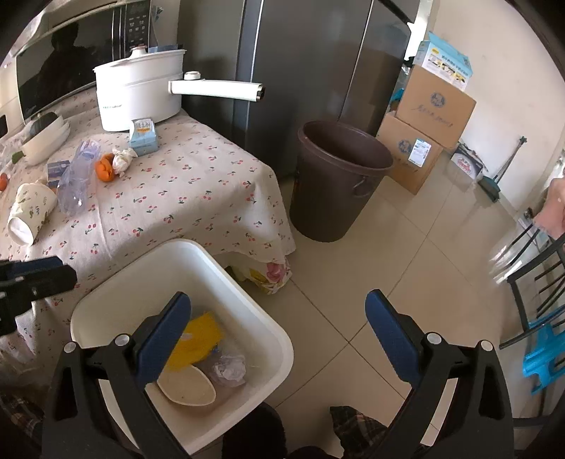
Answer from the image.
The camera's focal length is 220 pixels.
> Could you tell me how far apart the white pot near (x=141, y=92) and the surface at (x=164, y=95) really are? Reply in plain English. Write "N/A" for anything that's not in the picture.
The segment joining the white pot near (x=141, y=92) and the surface at (x=164, y=95) has a length of 5.5 centimeters.
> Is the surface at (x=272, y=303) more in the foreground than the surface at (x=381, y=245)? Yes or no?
yes
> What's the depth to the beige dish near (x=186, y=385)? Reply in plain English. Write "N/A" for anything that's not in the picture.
The beige dish near (x=186, y=385) sits 28.7 centimeters from the camera.
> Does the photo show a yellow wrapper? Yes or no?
yes
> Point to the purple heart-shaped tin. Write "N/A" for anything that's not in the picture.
N/A
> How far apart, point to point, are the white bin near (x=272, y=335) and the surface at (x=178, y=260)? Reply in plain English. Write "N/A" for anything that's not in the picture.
The Euclidean distance from the white bin near (x=272, y=335) to the surface at (x=178, y=260) measures 16.2 centimeters.
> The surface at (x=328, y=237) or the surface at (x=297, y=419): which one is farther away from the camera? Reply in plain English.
Looking at the surface at (x=328, y=237) and the surface at (x=297, y=419), the one further back is the surface at (x=328, y=237).
